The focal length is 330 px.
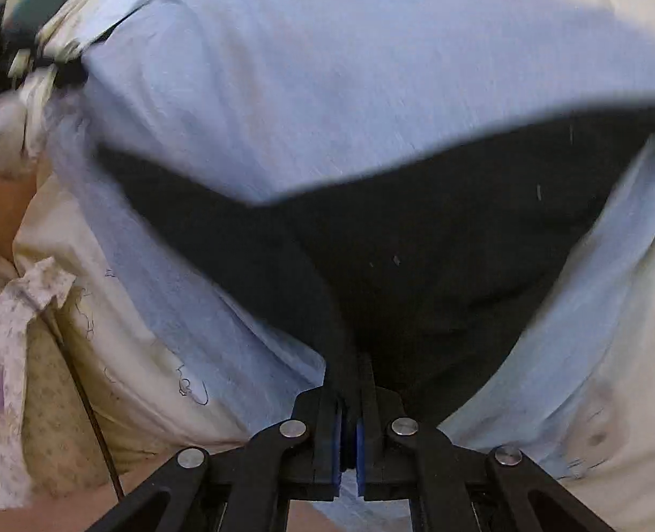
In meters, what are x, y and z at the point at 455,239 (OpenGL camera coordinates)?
(0.056, 0.012, -0.138)

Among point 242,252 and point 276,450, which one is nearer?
point 276,450

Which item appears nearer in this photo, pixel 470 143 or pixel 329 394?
pixel 329 394

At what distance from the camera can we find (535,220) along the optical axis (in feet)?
0.43

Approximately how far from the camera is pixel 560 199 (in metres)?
0.13

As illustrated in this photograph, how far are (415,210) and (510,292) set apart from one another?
0.06 meters

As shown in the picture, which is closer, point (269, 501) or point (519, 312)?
point (269, 501)

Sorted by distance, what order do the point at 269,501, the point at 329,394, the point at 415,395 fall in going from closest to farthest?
the point at 269,501 → the point at 329,394 → the point at 415,395

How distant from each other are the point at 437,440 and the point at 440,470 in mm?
12

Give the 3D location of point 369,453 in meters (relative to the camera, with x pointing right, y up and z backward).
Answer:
(0.010, -0.046, -0.072)

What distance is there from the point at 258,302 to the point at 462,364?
0.10 meters

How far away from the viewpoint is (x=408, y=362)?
0.436 feet

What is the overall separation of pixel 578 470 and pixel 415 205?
0.588ft

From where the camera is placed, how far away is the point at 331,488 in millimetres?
65

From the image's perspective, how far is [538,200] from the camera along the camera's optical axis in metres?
0.13

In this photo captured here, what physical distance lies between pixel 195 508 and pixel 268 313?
0.10 metres

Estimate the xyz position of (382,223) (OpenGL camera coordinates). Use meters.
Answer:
(0.024, 0.019, -0.146)

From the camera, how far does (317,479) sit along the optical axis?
6.5cm

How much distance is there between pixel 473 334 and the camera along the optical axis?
0.431 ft

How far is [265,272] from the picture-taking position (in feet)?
0.51

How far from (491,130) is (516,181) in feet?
0.10

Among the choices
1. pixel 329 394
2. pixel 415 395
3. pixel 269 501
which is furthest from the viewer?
pixel 415 395

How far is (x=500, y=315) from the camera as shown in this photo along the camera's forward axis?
131 millimetres
